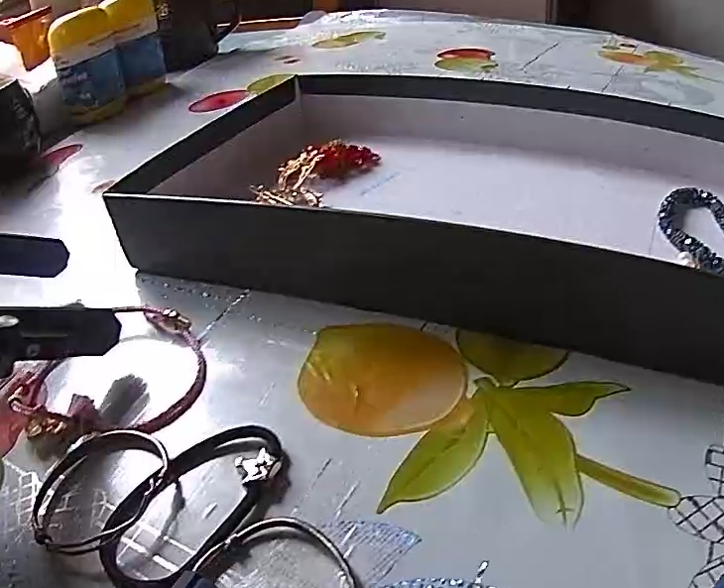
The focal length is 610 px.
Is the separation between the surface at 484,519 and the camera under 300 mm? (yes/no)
Yes
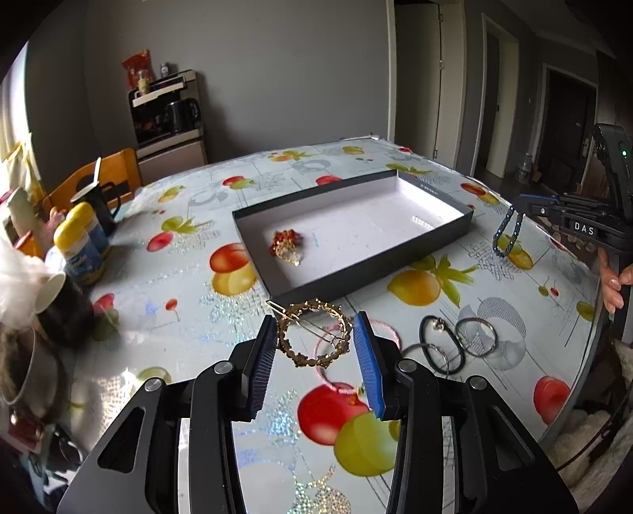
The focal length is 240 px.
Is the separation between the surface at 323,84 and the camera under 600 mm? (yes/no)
No
